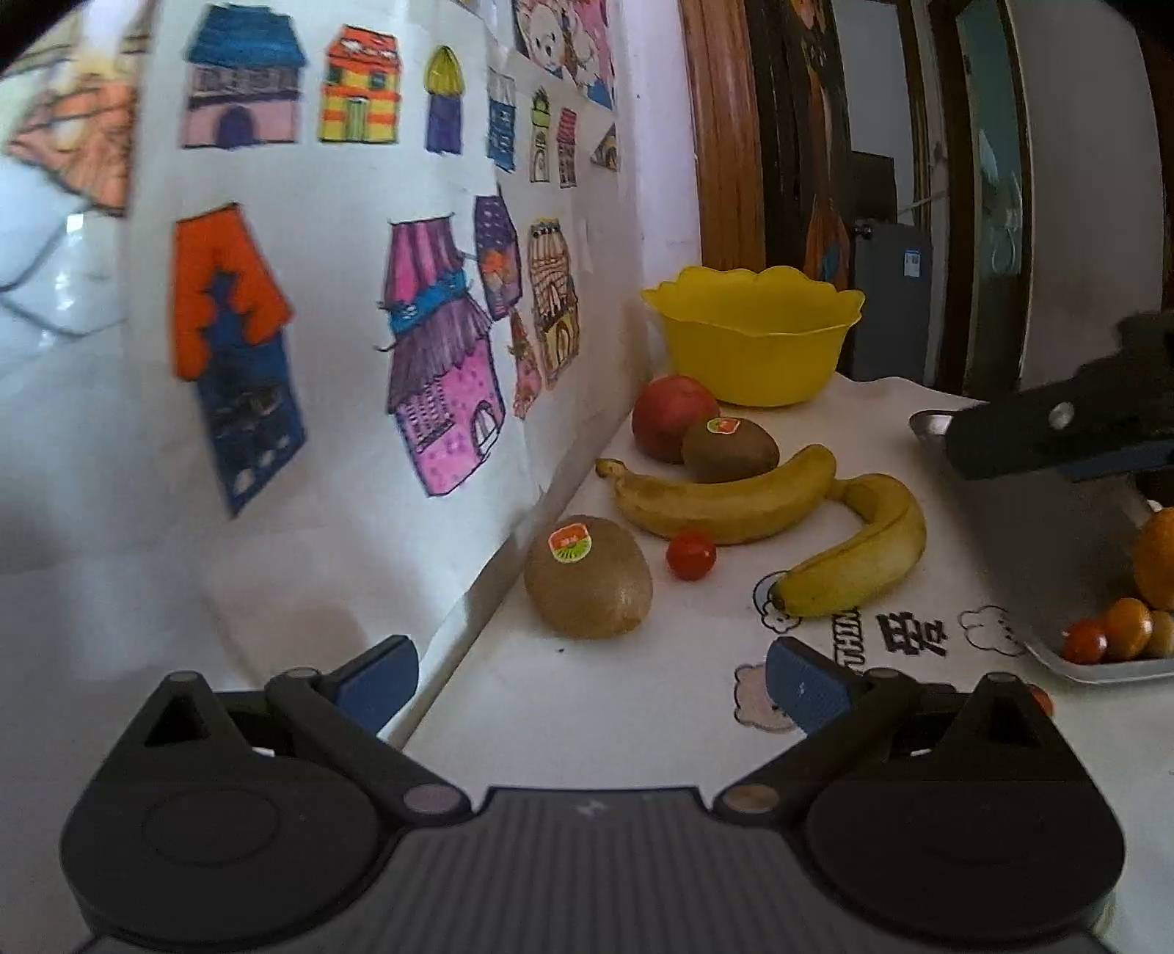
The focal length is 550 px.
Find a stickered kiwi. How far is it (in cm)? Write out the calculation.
Pixel: (588, 576)
Edge pixels: (561, 522), (613, 638)
Size in the image = sqrt((613 - 561)**2 + (638 - 522)**2) = 127 px
Actual size ~ 5.7 cm
Distance from the camera = focal length * actual size / size in the image = 550 * 5.7 / 127 = 24.7 cm
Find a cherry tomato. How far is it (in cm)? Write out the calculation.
Pixel: (690, 556)
Edge pixels: (665, 556), (717, 556)
Size in the image = 717 - 665 = 52 px
Actual size ~ 2.7 cm
Distance from the camera = focal length * actual size / size in the image = 550 * 2.7 / 52 = 28.6 cm
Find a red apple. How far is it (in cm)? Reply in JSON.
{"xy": [671, 415], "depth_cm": 38.2}
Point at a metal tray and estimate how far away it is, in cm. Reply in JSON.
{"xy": [1057, 574], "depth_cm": 23.8}
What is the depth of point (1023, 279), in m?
1.181
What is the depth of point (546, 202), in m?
0.299
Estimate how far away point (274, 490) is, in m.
0.134
